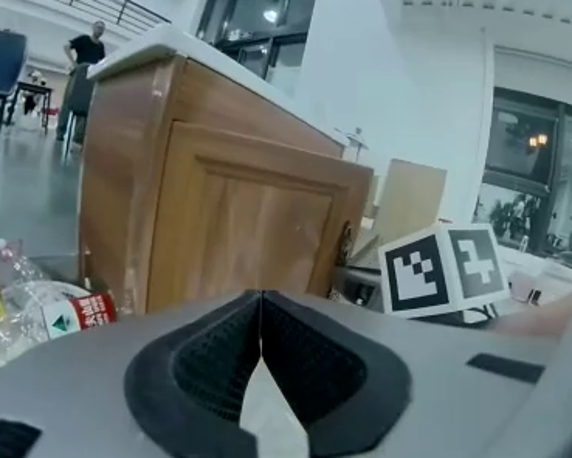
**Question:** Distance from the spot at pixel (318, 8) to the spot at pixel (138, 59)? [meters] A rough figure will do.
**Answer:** About 3.71 m

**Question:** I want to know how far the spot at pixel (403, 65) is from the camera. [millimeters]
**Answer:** About 2130 mm

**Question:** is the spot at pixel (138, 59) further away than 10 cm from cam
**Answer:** Yes

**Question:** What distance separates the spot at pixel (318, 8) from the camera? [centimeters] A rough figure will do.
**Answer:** About 243 cm

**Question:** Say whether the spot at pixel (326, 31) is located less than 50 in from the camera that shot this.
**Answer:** No

